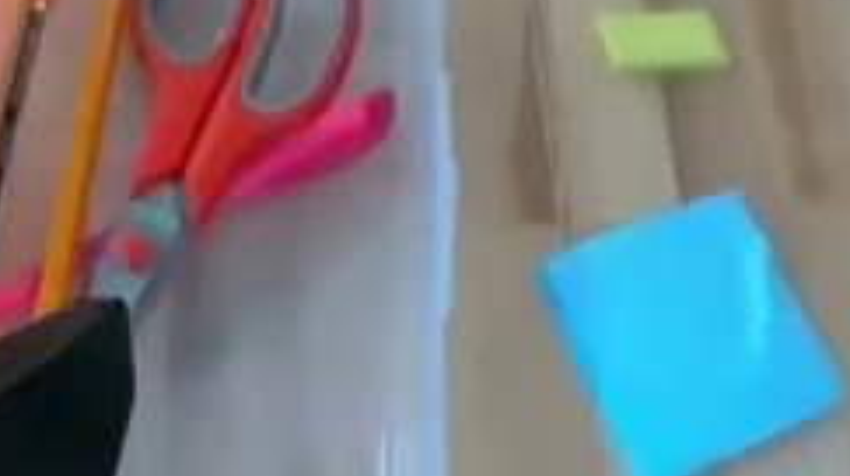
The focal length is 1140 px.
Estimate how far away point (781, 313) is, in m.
0.363
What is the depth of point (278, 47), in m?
0.348
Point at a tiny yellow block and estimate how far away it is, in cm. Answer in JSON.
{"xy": [655, 36], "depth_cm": 40.7}
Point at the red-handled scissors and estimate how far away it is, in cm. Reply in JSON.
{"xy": [243, 36], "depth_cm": 34.3}
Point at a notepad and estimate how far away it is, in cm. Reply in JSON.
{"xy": [701, 358], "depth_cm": 35.0}
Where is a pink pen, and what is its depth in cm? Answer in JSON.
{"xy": [351, 124], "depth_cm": 34.4}
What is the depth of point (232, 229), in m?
0.335
